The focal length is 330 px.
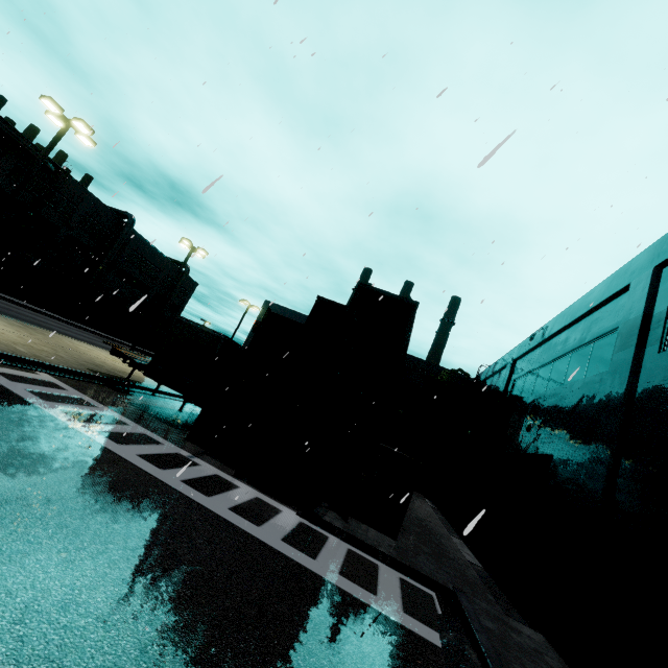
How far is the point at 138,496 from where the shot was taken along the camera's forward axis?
20.8 feet

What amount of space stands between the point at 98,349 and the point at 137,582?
1030 inches

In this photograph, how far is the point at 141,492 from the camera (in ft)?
21.6

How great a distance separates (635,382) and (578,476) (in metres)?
3.03

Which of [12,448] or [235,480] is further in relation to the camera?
[235,480]

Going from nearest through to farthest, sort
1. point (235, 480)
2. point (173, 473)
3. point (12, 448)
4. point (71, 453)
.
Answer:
point (12, 448)
point (71, 453)
point (173, 473)
point (235, 480)

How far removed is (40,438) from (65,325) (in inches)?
1472

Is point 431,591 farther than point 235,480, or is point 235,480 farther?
point 235,480

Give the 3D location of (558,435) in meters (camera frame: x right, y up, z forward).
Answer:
(7.68, -3.47, 11.40)

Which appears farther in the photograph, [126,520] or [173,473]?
[173,473]

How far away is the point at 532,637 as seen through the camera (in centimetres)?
759

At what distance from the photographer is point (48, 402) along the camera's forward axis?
9.28 metres

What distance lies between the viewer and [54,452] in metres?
6.57

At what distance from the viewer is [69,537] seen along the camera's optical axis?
4.43 meters

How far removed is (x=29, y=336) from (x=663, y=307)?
25177 millimetres

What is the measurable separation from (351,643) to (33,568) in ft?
13.9

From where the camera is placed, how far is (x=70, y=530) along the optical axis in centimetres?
456

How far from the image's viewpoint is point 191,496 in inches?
293

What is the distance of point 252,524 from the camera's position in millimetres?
7426

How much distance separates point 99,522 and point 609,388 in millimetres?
11931

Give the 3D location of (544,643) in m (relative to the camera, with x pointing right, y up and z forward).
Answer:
(4.74, -6.98, 7.53)

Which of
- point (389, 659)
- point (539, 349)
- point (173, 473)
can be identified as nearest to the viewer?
point (389, 659)

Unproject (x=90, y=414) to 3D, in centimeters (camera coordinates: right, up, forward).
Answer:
(-719, -239, 985)
